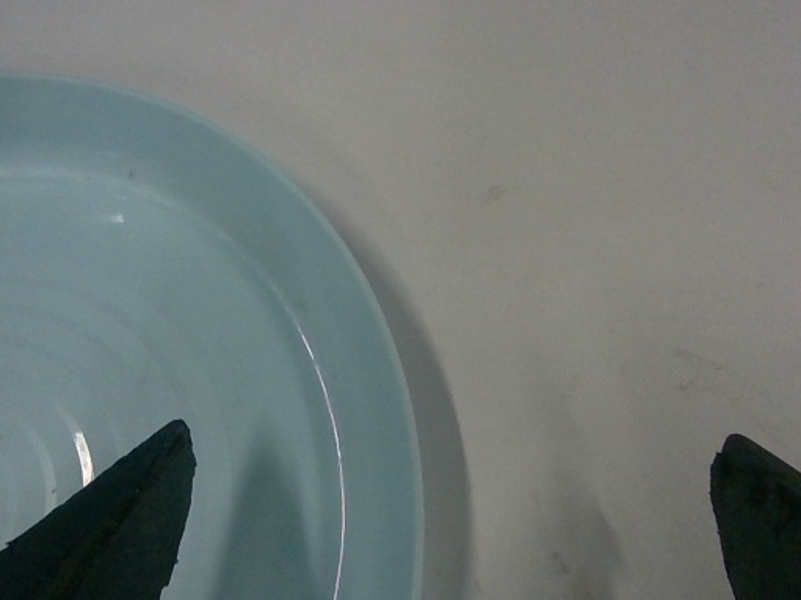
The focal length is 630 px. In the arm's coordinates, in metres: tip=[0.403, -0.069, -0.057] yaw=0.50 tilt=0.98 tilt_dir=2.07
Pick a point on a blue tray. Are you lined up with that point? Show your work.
Blue tray: pixel (88, 367)
Where the gripper would land if lowered vertically: (440, 471)
Error right in the image ≈ -0.071 m
Error up in the image ≈ 0.020 m
Image right, in the arm's axes = (cos(yaw), sin(yaw)) = (cos(0.50), sin(0.50)) = (0.878, 0.479)
Image up, in the arm's axes = (-sin(yaw), cos(yaw)) = (-0.479, 0.878)
Move = error right × image right + error up × image up = -0.071 × (0.878, 0.479) + 0.020 × (-0.479, 0.878) = (-0.072, -0.016) m
Goal = tip + move = (0.403, -0.069) + (-0.072, -0.016) = (0.331, -0.085) m
Distance to move = √((-0.072)² + (-0.016)²) = 0.074 m
Lined up (within 0.02 m)? 0.074 ≥ 0.02, so no
